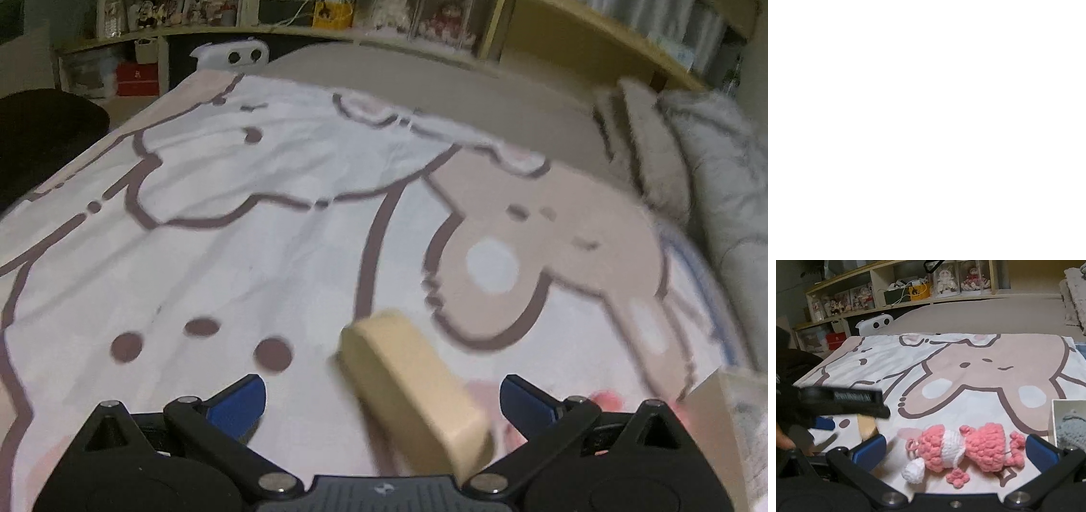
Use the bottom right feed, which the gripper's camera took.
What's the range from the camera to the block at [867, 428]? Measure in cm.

About 26.3 cm.

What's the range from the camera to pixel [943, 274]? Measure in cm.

About 110.2 cm.

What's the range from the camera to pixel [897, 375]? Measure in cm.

About 46.9 cm.

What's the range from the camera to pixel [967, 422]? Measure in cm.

About 30.7 cm.

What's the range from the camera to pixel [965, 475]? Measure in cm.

About 22.6 cm.

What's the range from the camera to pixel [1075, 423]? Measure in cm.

About 18.6 cm.

